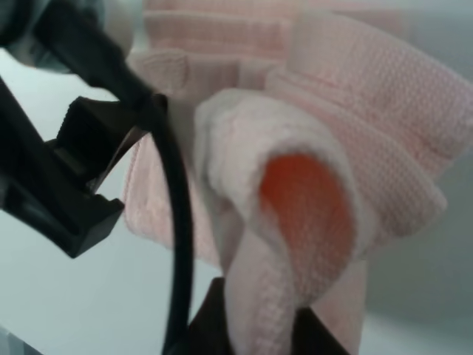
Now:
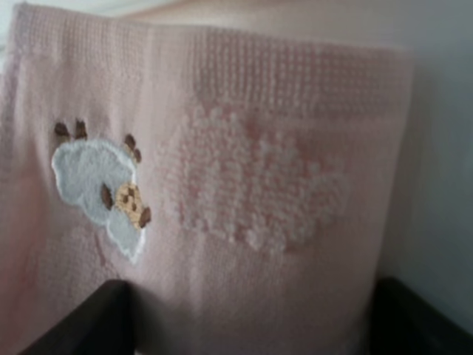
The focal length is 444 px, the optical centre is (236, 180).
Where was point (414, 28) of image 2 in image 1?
out of view
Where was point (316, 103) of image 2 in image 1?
out of view
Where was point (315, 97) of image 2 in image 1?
out of view
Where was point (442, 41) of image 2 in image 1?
out of view
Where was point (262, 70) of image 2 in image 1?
out of view
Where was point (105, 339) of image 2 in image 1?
on the gripper
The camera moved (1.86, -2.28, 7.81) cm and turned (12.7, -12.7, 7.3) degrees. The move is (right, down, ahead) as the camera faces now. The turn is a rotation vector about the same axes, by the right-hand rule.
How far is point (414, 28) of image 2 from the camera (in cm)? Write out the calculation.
Match in image 1: out of view, so can't triangulate
Depth by eye ~ 11.4 cm
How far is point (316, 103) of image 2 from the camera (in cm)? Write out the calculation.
Match in image 1: out of view, so can't triangulate
Depth by eye ~ 9.6 cm
